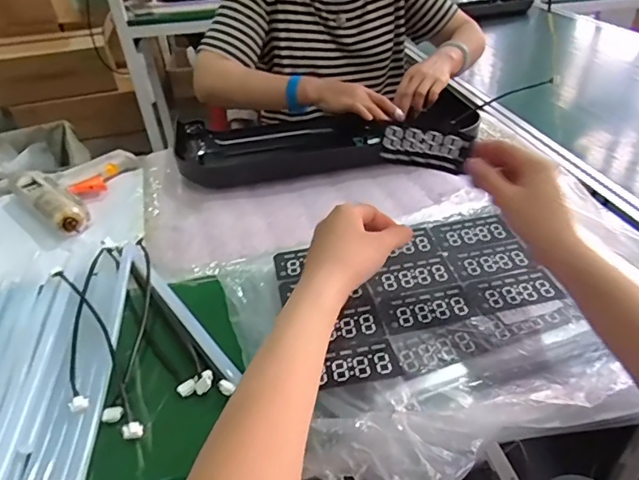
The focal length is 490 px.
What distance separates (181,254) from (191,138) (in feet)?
0.975

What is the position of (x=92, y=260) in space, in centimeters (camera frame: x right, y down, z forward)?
(-26.2, 2.4, 58.8)

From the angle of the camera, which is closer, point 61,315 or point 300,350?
point 300,350

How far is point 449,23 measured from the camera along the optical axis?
103.0 cm

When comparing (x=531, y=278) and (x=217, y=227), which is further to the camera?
(x=217, y=227)

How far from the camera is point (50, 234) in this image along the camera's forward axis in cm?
66.8

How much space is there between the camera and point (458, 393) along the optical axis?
392 millimetres

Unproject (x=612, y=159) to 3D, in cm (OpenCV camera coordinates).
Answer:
(46.1, -12.8, 73.3)

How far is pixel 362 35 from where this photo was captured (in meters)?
0.975

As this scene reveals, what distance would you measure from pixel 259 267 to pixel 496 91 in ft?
5.875

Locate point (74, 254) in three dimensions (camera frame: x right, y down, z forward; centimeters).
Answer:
(-28.6, 1.8, 59.4)

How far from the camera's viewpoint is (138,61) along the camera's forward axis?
1856 millimetres

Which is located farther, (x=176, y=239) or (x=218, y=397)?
(x=176, y=239)

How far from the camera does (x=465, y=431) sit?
1.158 ft

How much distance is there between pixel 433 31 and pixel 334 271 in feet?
2.931

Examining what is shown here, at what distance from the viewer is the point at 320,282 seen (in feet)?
1.173

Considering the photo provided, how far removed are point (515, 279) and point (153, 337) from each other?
0.379 meters

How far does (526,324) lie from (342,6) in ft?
2.433

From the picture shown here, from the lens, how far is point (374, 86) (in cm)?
107.0

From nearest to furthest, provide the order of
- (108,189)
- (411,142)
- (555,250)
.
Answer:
(555,250), (411,142), (108,189)

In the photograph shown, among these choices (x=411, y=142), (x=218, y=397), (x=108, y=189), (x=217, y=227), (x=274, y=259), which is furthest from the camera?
(x=108, y=189)

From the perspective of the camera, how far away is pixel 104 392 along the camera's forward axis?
1.436ft

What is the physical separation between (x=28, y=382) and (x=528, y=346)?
1.471 feet
